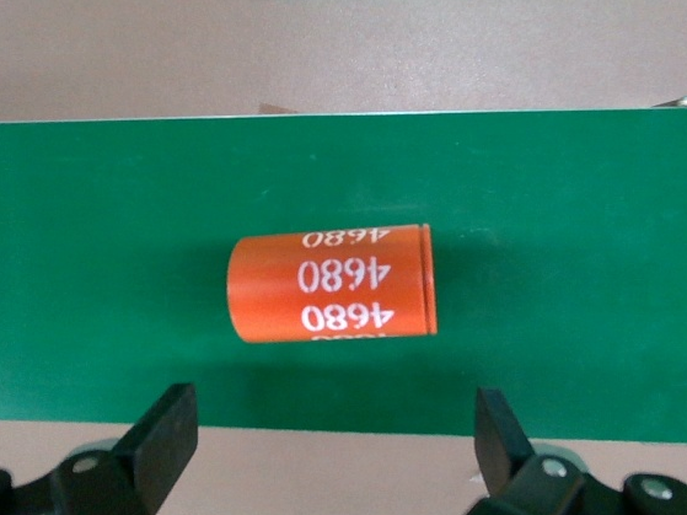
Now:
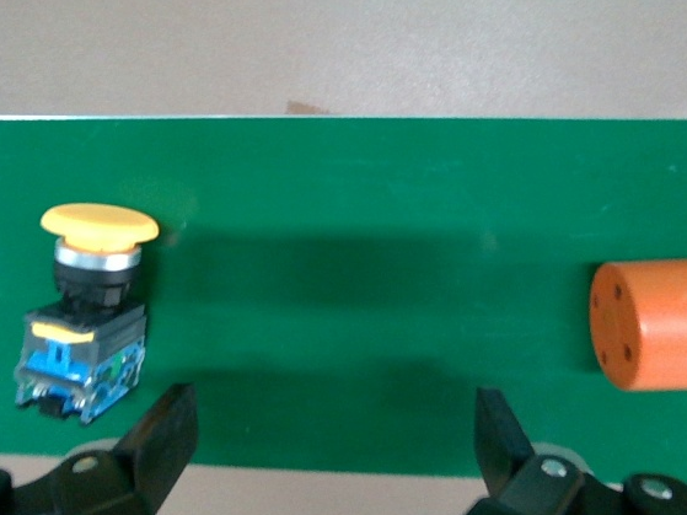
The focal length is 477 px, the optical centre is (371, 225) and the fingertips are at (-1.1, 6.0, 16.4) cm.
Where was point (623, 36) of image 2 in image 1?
[561, 35]
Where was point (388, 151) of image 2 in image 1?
[336, 145]
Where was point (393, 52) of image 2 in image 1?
[353, 56]
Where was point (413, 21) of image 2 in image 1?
[370, 28]
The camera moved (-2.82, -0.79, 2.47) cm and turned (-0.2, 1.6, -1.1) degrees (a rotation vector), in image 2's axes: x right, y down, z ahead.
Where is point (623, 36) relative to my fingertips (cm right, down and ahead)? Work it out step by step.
Same point in image 1: (561, 35)
Lens distortion: small
Corrected for the turn = (561, 35) rotated by (0.2, -1.6, 1.1) degrees = (550, 39)
Disparity in x = 550 − 623 = -73 px
Pixels from centre = 550 − 371 = 179 px
Depth = (focal length × move right − pixels from centre × move ahead) ÷ disparity = (477 × (-2.82) − 179 × 2.47) ÷ (-73) = (-1345.14 − 442.13) ÷ (-73) = -1787.27 ÷ (-73) = 24.5 cm
Right of the camera ≈ 13.1 cm
Down from the camera ≈ -9.9 cm
From the fingertips = (right, down, depth) − fingertips = (13.1, -9.9, 24.5) − (-1.1, 6.0, 16.4) = (14.2, -15.9, 8.1) cm
Would closing now pinch that exact spot? no
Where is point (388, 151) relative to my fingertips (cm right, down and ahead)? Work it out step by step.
Same point in image 1: (336, 145)
Lens distortion: small
Corrected for the turn = (336, 145) rotated by (0.2, -1.6, 1.1) degrees = (324, 142)
Disparity in x = 324 − 388 = -64 px
Pixels from centre = 324 − 371 = -47 px
Depth = (focal length × move right − pixels from centre × move ahead) ÷ disparity = (477 × (-2.82) − (-47) × 2.47) ÷ (-64) = (-1345.14 − (-116.09)) ÷ (-64) = -1229.05 ÷ (-64) = 19.2 cm
Right of the camera = (x − centre x) × depth ÷ focal length = (388 − 371) × 19.2 ÷ 477 = 0.7 cm
Down from the camera = (y − centre y) × depth ÷ focal length = (151 − 225) × 19.2 ÷ 477 = -3.0 cm
From the fingertips = (right, down, depth) − fingertips = (0.7, -3.0, 19.2) − (-1.1, 6.0, 16.4) = (1.8, -9.0, 2.8) cm
Would closing now pinch that exact spot? no
